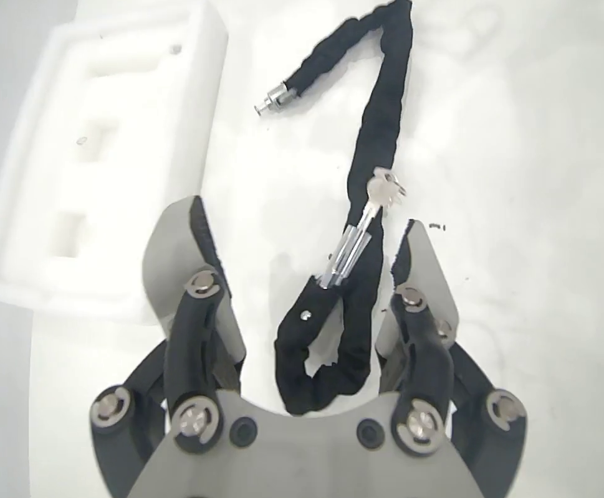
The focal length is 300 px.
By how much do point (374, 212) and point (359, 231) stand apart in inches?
0.72

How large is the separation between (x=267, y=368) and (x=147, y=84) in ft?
0.91

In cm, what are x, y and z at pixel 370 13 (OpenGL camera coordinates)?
(6.3, 21.5, -24.9)

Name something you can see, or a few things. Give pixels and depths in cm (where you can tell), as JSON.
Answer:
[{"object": "black fabric-sleeved chain lock", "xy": [382, 94]}, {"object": "key", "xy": [384, 188], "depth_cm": 21.7}]

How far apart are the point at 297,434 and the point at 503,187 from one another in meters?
0.23

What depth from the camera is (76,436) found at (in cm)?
26.6

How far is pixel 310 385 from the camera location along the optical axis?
8.13 inches

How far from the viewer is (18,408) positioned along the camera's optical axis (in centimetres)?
29.3

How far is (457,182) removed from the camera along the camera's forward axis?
0.732ft

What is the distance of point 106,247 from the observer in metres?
0.25

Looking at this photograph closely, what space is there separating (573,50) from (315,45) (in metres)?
0.23

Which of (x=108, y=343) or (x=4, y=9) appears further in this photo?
(x=4, y=9)

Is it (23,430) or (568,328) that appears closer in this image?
(568,328)

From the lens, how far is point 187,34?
0.26 m

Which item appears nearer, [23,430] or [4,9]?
[23,430]

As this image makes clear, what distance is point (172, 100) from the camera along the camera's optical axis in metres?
0.25

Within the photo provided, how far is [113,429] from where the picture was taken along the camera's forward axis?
72 mm

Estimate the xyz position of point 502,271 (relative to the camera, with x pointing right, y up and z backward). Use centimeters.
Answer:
(14.3, -1.7, -20.7)
